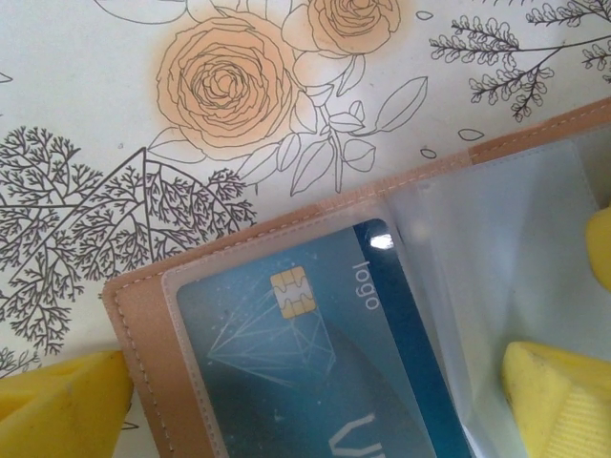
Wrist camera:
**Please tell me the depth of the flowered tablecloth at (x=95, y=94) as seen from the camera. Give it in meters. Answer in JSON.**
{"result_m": 0.102}

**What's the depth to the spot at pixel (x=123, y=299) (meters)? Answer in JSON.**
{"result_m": 0.095}

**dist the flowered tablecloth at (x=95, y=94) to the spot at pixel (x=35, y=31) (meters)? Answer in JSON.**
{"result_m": 0.025}

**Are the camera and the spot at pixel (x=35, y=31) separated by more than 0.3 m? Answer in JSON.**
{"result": false}

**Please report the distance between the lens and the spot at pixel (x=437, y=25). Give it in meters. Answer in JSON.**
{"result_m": 0.105}

